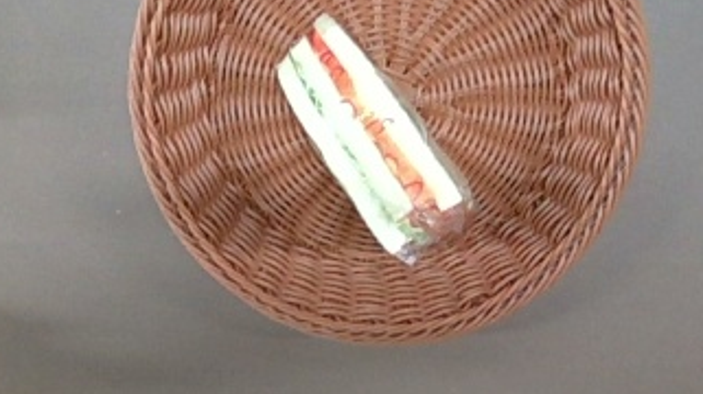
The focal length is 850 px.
(1) Estimate the sandwich at 377,141's real width, not how big it looks in the image. Answer in a sentence.
Solution: The breadth of the sandwich at 377,141 is about 2.1 inches.
(2) Which is closer: the basket at 226,228, the sandwich at 377,141? Answer in a sentence.
Solution: In the depth comparison of the basket at 226,228 and the sandwich at 377,141, the closer one is the sandwich.
